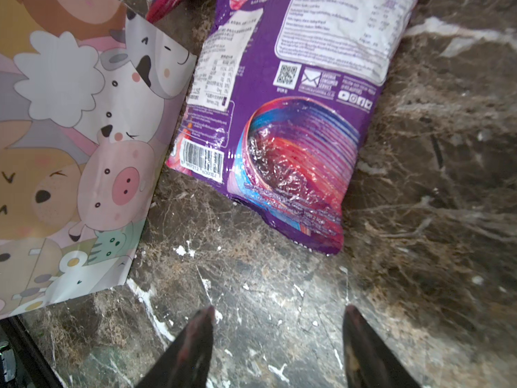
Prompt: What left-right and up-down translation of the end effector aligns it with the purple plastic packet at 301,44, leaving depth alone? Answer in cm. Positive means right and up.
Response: 1.4, 9.5

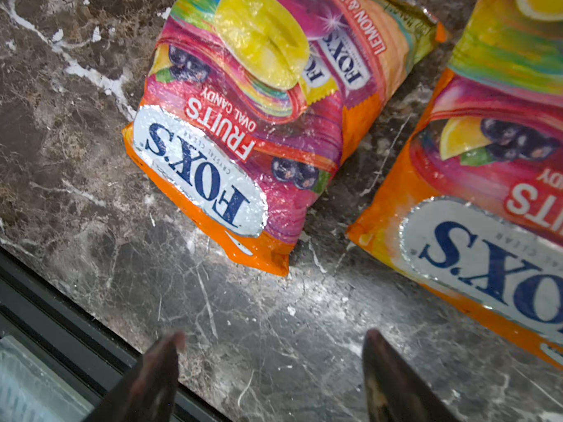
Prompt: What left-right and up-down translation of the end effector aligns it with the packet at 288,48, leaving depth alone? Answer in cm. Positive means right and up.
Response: 1.0, 8.4

